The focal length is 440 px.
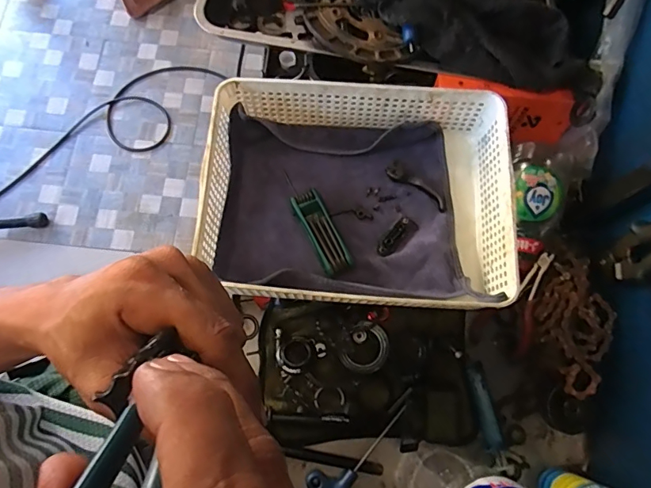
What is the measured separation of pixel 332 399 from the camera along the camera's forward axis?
1.662 ft

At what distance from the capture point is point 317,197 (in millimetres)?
533

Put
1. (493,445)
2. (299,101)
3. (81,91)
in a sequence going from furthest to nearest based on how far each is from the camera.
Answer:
(81,91), (299,101), (493,445)

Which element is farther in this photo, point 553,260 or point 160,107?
point 160,107

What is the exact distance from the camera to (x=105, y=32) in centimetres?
163.0

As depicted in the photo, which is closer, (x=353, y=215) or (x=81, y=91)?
(x=353, y=215)

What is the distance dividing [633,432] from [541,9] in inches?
18.68

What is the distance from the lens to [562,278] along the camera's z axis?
0.520m

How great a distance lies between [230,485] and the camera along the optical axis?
0.092 m

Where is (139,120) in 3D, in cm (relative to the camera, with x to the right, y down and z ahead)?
(-64.9, -43.0, 154.3)

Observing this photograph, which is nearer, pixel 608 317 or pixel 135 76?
pixel 608 317

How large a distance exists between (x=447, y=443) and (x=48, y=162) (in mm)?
1537

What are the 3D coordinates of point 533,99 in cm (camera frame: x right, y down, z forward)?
(24.6, -17.1, 53.2)

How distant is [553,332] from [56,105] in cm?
168.9

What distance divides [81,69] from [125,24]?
0.796 ft

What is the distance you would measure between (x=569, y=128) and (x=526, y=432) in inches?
14.92

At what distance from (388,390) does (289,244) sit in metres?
0.205

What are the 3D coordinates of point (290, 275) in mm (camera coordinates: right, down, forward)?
(-40, 35, 501)

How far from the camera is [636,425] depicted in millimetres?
445

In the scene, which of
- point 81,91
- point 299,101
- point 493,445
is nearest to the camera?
point 493,445

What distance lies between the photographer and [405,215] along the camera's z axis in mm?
545

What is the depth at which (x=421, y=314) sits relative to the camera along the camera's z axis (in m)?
0.539

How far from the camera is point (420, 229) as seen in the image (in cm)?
53.7
